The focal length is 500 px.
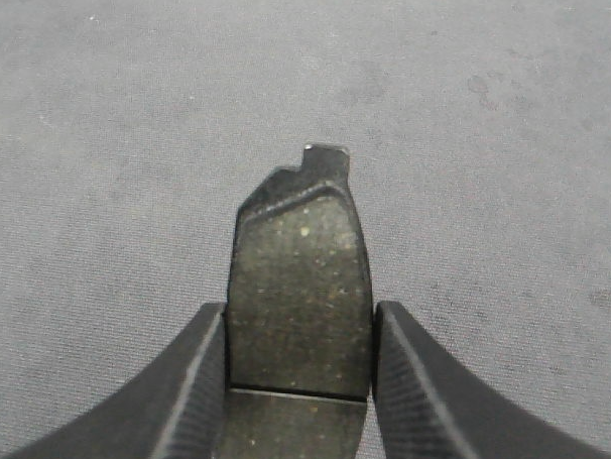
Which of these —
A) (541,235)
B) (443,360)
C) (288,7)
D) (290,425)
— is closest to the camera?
(443,360)

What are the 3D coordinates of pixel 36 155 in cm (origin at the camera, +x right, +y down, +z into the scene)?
(-24.7, -6.8, 45.8)

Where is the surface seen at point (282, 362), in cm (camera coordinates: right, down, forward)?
(-0.5, 3.1, 11.6)

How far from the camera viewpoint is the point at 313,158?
4.99 inches

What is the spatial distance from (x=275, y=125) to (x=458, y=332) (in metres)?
0.243

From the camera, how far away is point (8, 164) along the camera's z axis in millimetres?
454

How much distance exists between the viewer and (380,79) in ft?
1.609

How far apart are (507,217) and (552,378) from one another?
0.414ft

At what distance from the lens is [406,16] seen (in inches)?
21.18

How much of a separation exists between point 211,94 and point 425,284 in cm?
27.8

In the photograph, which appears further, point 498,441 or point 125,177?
point 125,177

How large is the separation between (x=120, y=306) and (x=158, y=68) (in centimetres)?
26.1

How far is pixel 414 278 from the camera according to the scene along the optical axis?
0.381 metres

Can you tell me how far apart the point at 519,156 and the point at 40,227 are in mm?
411

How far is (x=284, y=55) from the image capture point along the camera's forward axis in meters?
0.514

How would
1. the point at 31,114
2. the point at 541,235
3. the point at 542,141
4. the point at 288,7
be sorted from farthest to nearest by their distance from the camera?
1. the point at 288,7
2. the point at 31,114
3. the point at 542,141
4. the point at 541,235

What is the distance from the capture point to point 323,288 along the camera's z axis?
114mm

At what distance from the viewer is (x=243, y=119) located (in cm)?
47.1

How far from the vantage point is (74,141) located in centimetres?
46.5

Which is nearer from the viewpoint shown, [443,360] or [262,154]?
[443,360]

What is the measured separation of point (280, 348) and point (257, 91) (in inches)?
16.14

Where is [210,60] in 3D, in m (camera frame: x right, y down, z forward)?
(-0.099, -0.177, 0.515)

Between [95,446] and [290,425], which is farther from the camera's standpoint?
[290,425]
